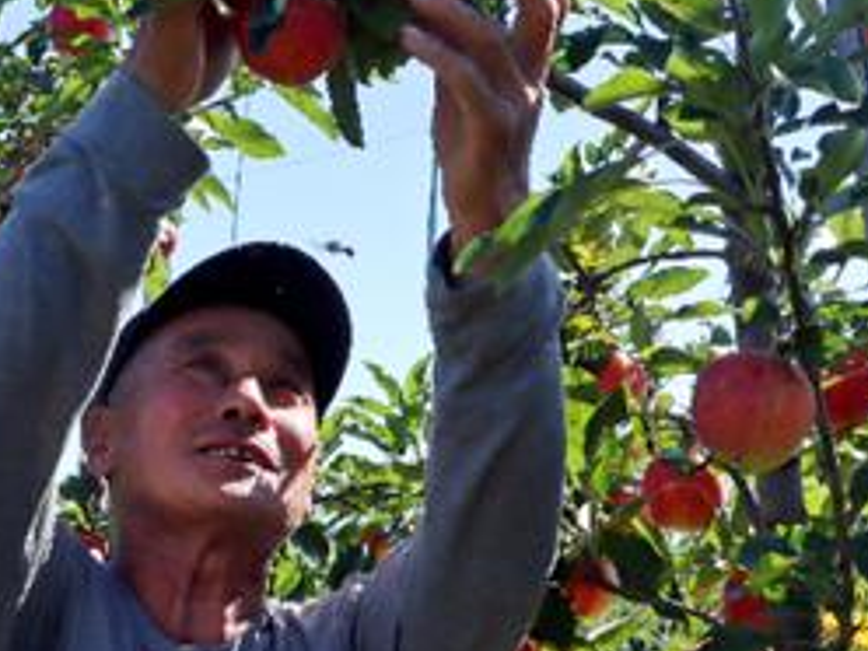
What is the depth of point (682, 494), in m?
1.934
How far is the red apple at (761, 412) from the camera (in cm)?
161.1
